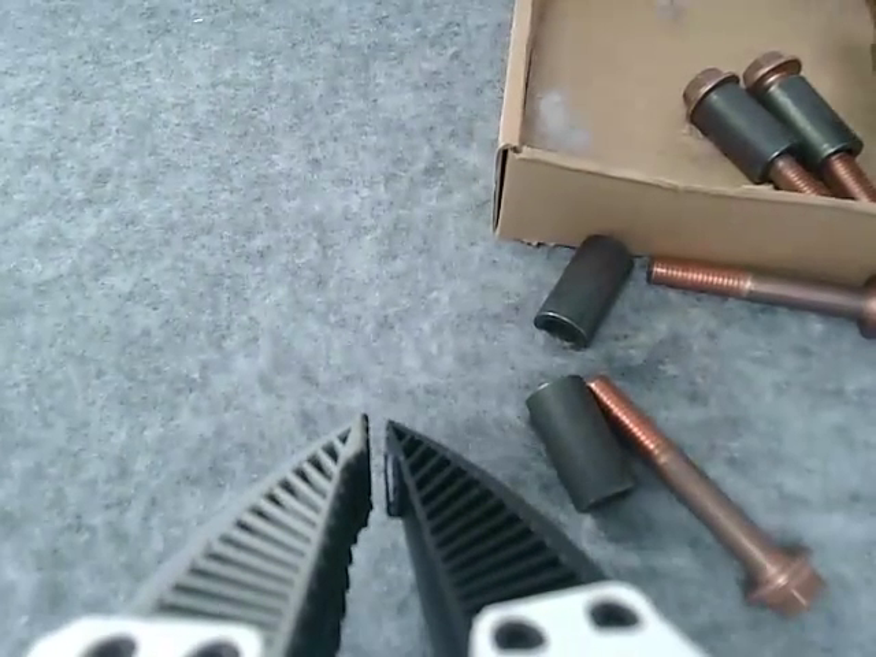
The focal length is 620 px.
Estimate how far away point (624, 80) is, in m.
0.23
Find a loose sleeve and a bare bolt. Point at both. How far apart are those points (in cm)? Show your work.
Loose sleeve: at (585, 290), depth: about 17.6 cm
Bare bolt: at (753, 285), depth: about 18.4 cm
Offset across the image: about 5.2 cm
Depth offset = 18.4 - 17.6 = 0.8 cm
Total distance = sqrt(offset across the image^2 + depth offset^2) = sqrt(5.2^2 + 0.8^2) = 5.3 cm
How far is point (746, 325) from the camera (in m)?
0.19
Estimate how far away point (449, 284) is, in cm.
19.5
